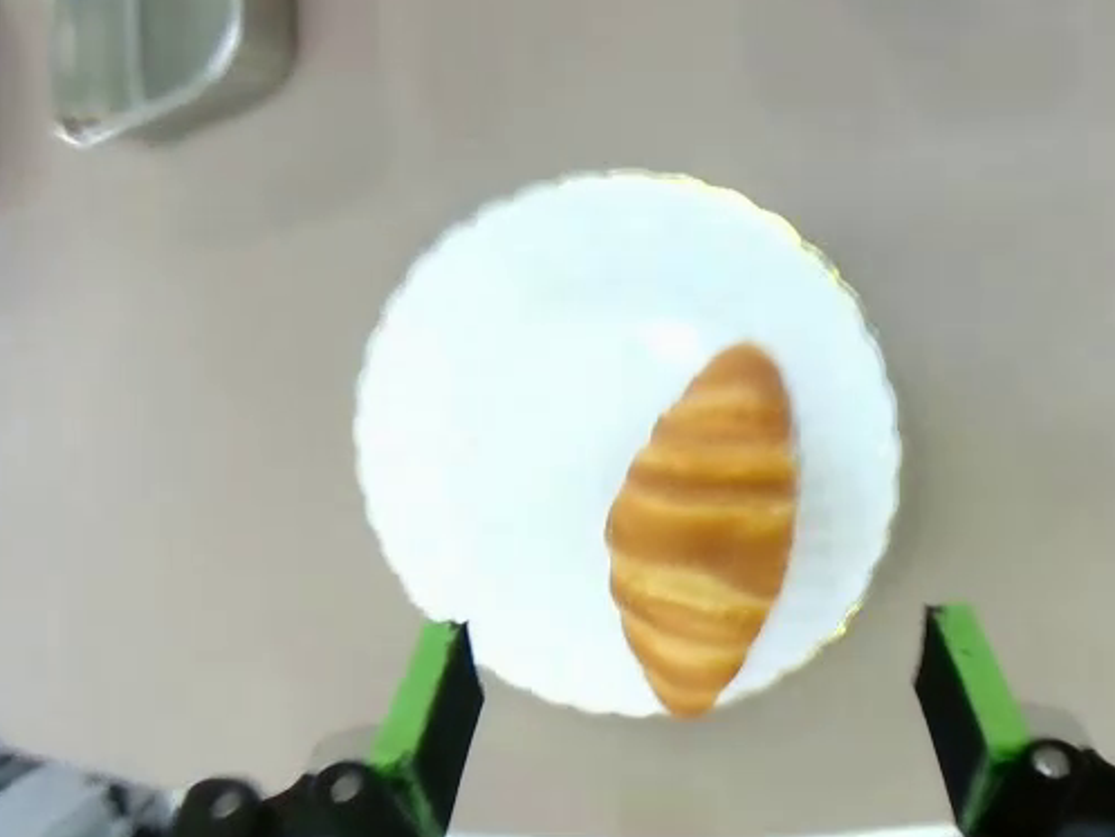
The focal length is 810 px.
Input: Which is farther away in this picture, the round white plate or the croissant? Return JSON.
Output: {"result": "round white plate"}
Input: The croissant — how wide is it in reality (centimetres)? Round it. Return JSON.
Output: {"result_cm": 7}
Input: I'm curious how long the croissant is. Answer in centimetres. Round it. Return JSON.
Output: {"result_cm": 12}
